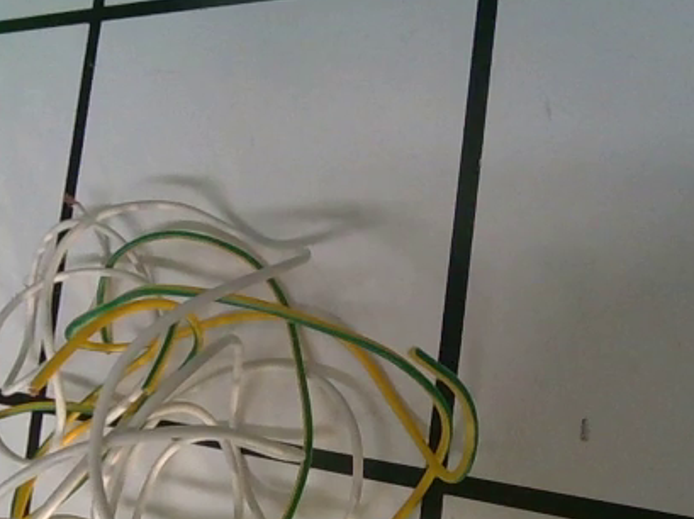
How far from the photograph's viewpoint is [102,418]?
113 millimetres

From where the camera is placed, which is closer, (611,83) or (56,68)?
(611,83)

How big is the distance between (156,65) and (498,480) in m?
0.122

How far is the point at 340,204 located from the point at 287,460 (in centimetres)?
5.3

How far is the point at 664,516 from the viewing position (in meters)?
0.108

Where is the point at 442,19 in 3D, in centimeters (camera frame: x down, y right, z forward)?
(-4.7, 1.9, 13.9)

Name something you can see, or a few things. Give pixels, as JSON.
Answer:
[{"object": "cables", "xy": [195, 396]}]

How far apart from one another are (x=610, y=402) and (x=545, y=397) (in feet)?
0.034

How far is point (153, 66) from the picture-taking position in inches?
6.45

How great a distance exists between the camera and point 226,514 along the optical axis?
0.136 m

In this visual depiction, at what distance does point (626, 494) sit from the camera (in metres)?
0.111

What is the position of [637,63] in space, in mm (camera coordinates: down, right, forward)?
(-34, 51, 123)

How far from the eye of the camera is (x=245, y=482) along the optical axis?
0.134 m

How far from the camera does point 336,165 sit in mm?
141

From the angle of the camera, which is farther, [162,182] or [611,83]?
[162,182]

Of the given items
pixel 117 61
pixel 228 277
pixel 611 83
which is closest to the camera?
pixel 611 83

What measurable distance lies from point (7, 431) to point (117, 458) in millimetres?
37

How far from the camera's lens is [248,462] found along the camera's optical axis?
0.136 meters
